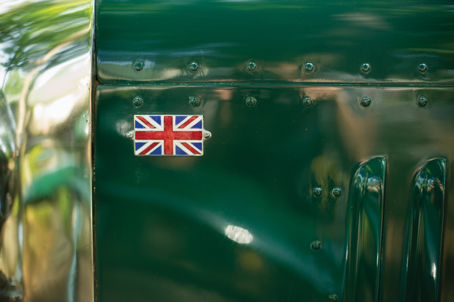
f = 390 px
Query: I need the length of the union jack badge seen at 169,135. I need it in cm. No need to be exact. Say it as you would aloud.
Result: Six centimetres.
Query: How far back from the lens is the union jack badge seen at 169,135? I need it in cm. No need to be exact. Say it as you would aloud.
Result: Twenty-nine centimetres.
